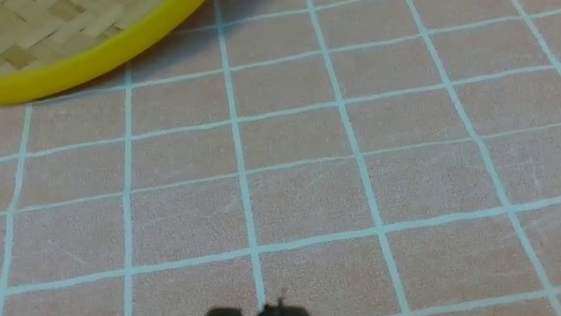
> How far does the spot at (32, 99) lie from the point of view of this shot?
394 millimetres
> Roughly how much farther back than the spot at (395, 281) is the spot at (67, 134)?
78 millimetres
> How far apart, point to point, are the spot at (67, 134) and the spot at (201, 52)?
80 millimetres
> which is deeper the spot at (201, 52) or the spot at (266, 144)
the spot at (201, 52)
